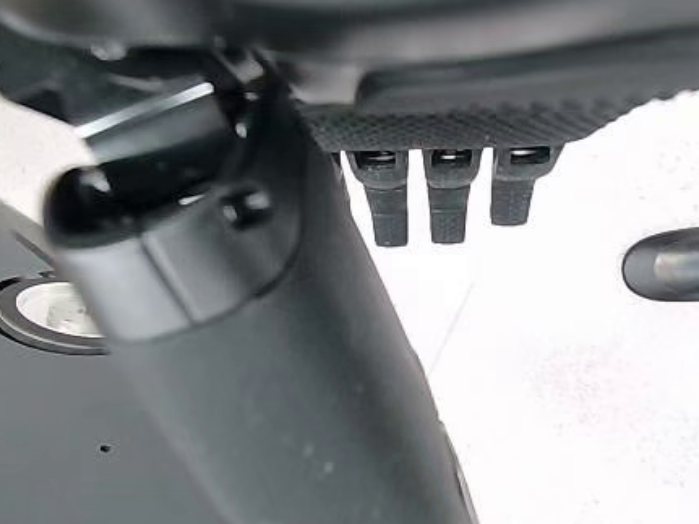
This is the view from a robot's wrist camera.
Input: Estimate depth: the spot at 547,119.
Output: About 73 millimetres
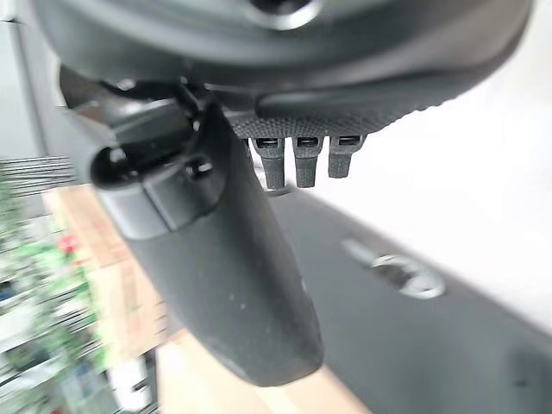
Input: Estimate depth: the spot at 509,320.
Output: About 474 millimetres
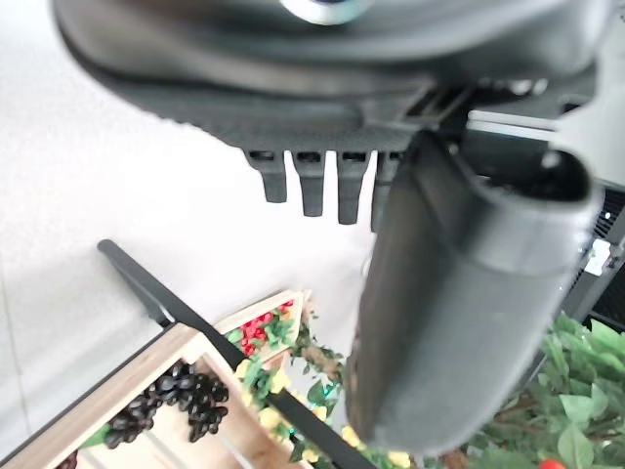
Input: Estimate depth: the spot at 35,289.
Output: About 584 millimetres
